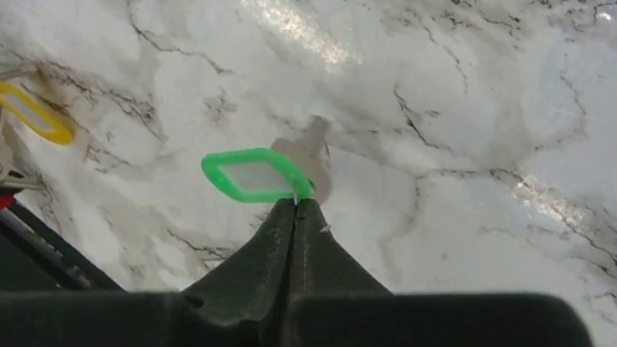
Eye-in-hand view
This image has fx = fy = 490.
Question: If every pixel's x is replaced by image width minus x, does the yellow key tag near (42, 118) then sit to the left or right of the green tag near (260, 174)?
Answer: Right

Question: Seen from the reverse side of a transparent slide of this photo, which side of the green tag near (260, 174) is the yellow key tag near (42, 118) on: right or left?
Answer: Right

